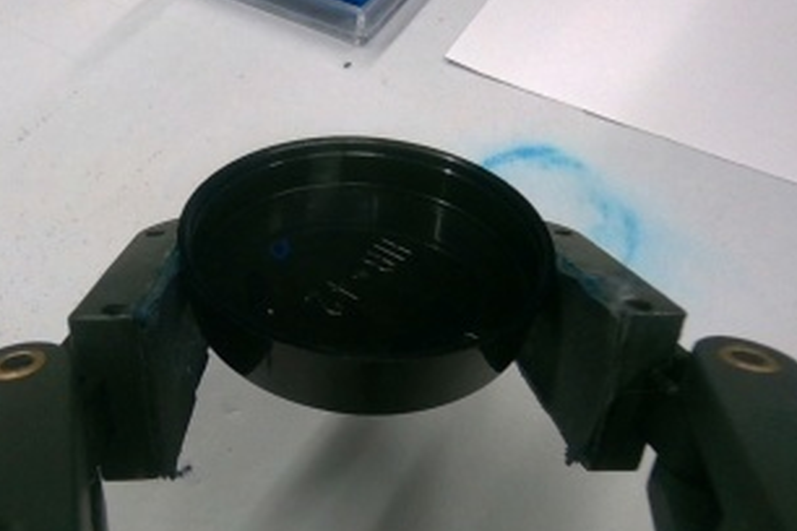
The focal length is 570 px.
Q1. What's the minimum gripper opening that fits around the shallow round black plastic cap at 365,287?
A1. 0.057 m

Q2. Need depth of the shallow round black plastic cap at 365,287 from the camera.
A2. 0.101 m

